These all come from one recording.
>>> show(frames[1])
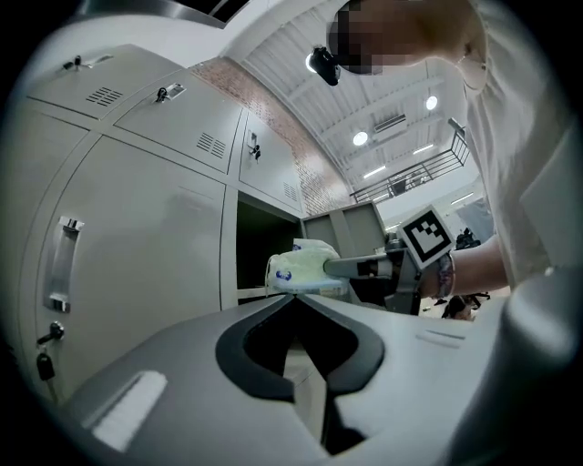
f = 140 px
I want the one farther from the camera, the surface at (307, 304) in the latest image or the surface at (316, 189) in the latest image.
The surface at (316, 189) in the latest image.
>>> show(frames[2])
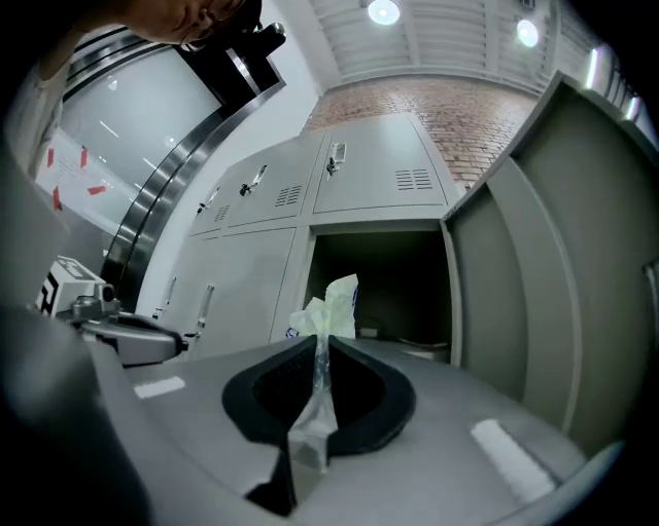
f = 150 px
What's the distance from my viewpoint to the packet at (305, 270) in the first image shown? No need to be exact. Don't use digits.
Twenty-three centimetres.
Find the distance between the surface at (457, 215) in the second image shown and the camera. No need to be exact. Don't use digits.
Nineteen centimetres.
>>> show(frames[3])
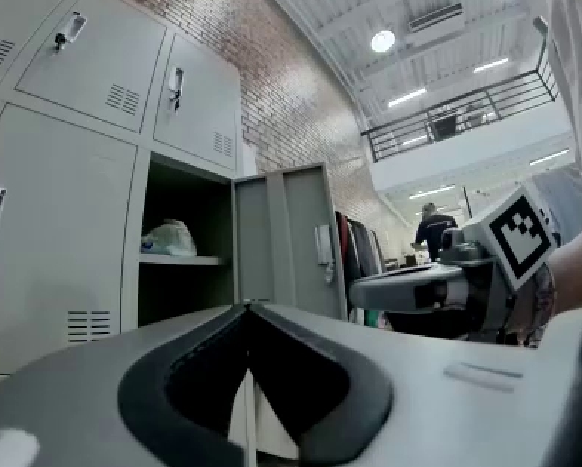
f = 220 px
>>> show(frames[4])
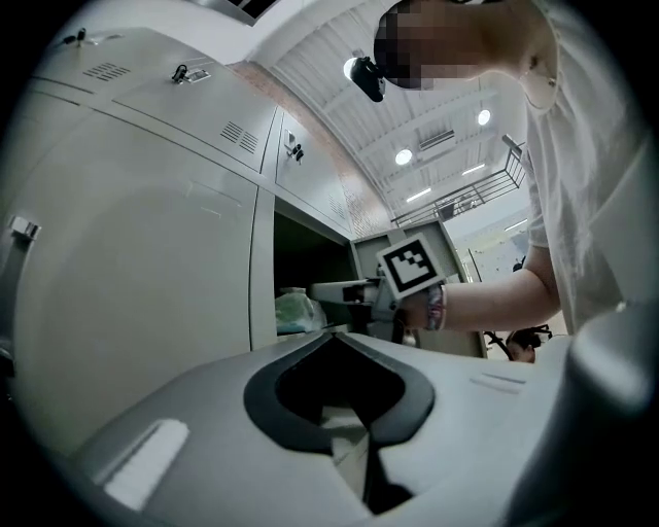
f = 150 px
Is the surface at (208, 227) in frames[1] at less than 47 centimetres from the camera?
Yes.
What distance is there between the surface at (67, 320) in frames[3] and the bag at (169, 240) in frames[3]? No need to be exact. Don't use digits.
Twenty-eight centimetres.
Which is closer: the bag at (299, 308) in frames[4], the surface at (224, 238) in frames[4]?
The surface at (224, 238) in frames[4].
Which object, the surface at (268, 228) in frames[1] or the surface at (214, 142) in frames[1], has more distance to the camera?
The surface at (268, 228) in frames[1].
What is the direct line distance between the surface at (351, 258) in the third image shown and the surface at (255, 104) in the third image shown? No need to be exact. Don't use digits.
One hundred thirty centimetres.
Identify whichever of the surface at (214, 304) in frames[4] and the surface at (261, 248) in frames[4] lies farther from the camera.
The surface at (261, 248) in frames[4].
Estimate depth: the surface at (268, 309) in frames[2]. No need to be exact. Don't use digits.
Twenty-six centimetres.
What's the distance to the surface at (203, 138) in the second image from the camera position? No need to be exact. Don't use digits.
Fifty-seven centimetres.
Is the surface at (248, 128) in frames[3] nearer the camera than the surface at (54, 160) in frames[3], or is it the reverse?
The surface at (54, 160) in frames[3].
